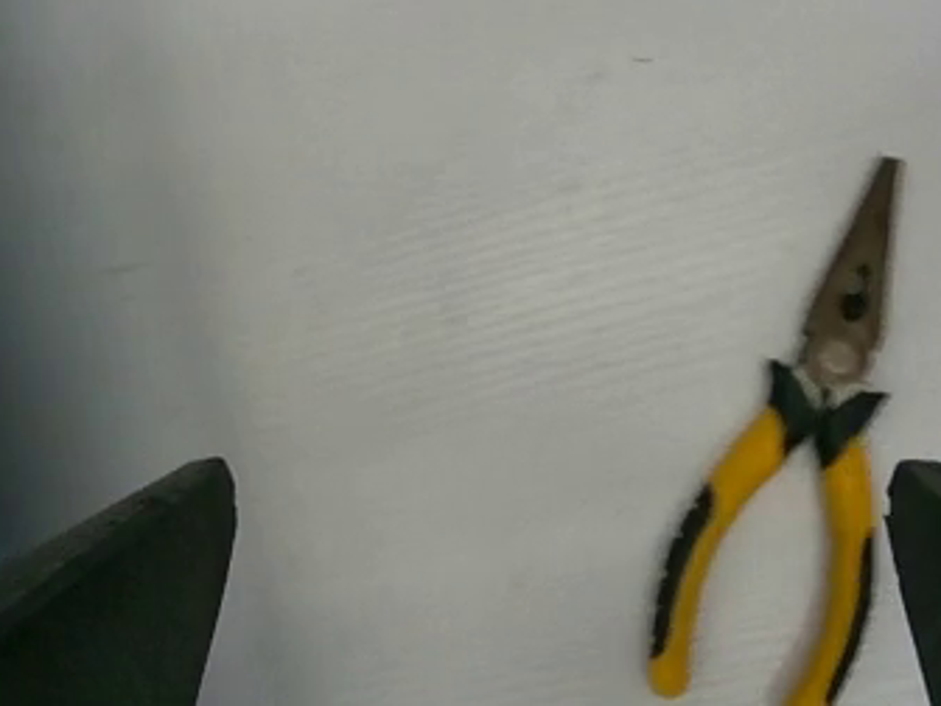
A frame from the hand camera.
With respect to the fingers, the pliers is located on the right.
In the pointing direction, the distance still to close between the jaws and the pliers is 4.1 inches.
